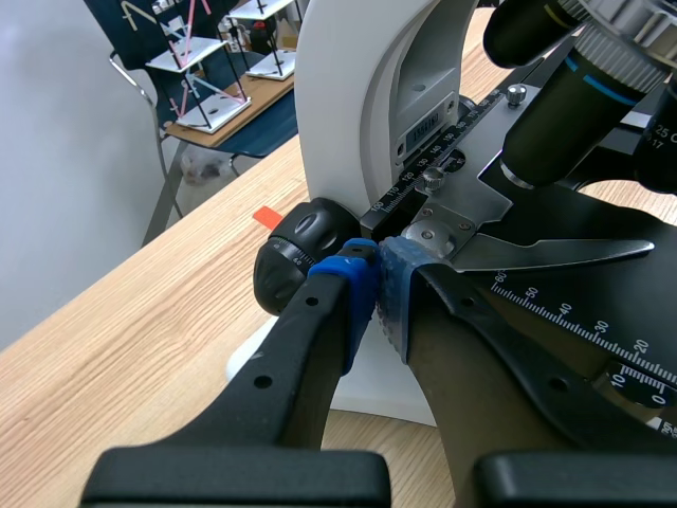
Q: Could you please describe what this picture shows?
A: A gripper with blue-tipped fingers reaches toward a white and black microscope on a light wooden table, with a chair holding some small rod-and-platform structures in the background.
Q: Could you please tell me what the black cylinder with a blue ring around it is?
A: A microscope objective lens
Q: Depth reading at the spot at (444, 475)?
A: 25.9 cm
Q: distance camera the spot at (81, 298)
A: 39.9 cm
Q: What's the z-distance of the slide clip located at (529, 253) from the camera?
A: 12.9 cm
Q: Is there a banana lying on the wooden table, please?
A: No, there is no banana on the table.
